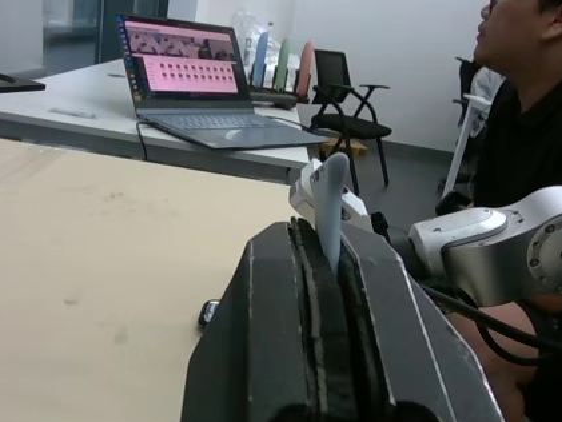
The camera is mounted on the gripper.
Query: Please compare the laptop seen at x=199, y=82 and pixel x=378, y=329 and say which is nearer to the camera.
Result: Pixel x=378, y=329
Query: Which lies at a shorter distance from the camera: pixel x=526, y=282 or pixel x=96, y=230?
Result: Pixel x=526, y=282
Query: What is the depth value of pixel x=112, y=311?
Result: About 13.9 inches
Query: Is pixel x=191, y=60 more in the foreground than pixel x=6, y=210? Return a boolean.
Result: False
Query: How far do you reckon pixel x=526, y=282 is from pixel x=6, y=210?
Result: About 17.2 inches
